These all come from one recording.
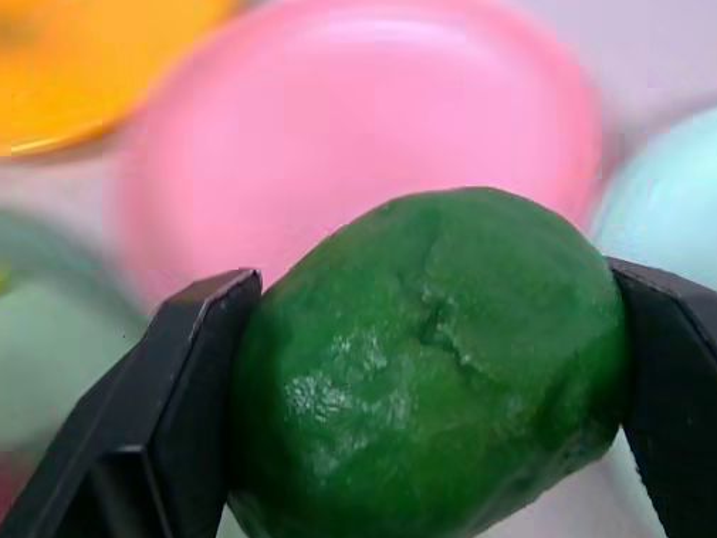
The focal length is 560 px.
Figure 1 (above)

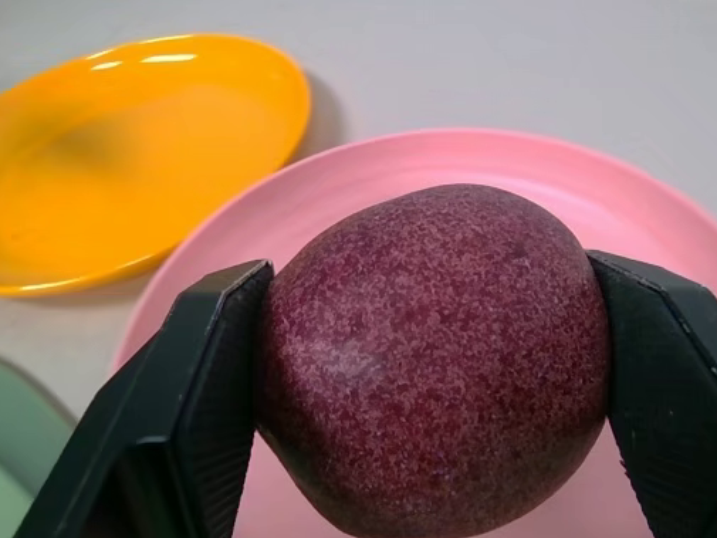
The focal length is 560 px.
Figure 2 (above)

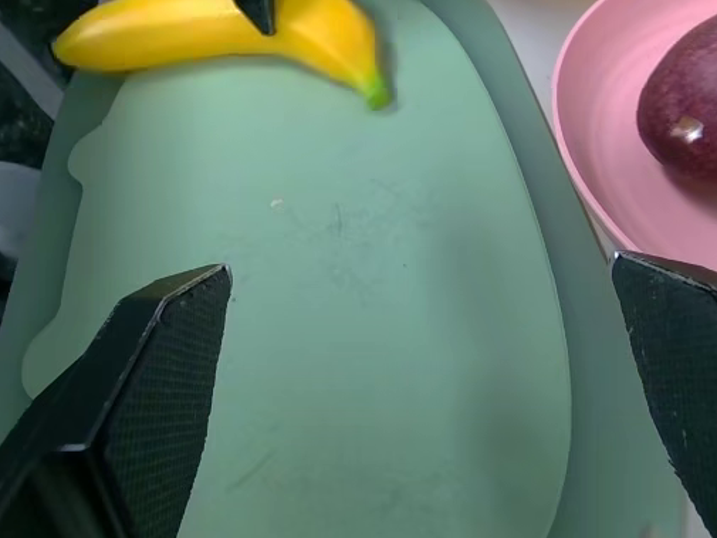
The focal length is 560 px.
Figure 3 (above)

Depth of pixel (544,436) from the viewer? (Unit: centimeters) 16.6 centimeters.
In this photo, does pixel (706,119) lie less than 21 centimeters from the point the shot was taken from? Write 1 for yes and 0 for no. 1
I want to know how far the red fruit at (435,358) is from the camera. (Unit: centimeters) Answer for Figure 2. 7.4 centimeters.
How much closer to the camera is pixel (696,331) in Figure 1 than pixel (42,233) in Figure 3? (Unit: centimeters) 16.9 centimeters.
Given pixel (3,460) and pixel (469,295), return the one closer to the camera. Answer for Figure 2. Pixel (469,295).
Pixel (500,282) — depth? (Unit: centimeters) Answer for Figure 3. 19.3 centimeters.
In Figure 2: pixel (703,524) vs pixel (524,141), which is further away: Pixel (524,141).
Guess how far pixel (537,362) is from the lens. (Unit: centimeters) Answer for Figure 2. 7.6 centimeters.
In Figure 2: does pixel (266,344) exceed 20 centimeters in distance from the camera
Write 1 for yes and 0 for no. 0
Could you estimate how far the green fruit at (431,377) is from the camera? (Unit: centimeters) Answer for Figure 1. 7.0 centimeters.
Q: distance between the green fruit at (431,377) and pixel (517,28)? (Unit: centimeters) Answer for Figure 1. 22.6 centimeters.
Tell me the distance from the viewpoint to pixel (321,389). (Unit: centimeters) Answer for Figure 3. 18.5 centimeters.
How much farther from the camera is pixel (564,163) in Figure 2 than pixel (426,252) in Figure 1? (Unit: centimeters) 13.8 centimeters.
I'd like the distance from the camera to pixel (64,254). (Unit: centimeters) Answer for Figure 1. 24.5 centimeters.
